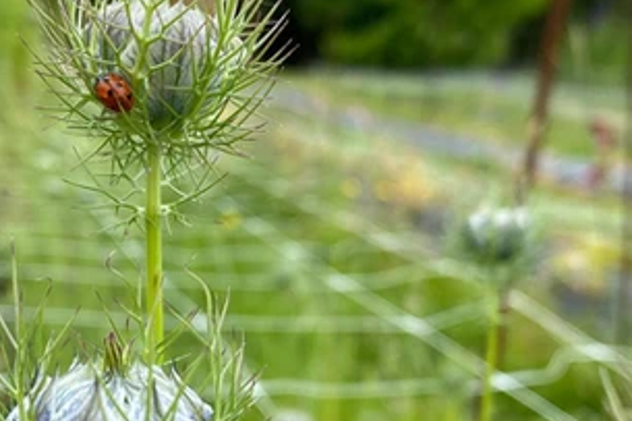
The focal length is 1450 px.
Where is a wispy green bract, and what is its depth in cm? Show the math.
Position in the image: (162, 48)
Edge pixels: (36, 7), (270, 79)
Apparent size = sqrt((270 - 36)**2 + (79 - 7)**2) = 245 px
Physical size ~ 3.6 cm
Depth = focal length * physical size / apparent size = 1450 * 3.6 / 245 = 21.3 cm
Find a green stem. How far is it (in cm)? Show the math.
Position in the image: (154, 256)
Edge pixels: (154, 148), (154, 361)
Apparent size = 361 - 148 = 213 px
Physical size ~ 3.0 cm
Depth = focal length * physical size / apparent size = 1450 * 3.0 / 213 = 20.4 cm
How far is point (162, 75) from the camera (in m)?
0.21
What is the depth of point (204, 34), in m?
0.22
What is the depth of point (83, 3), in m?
0.21
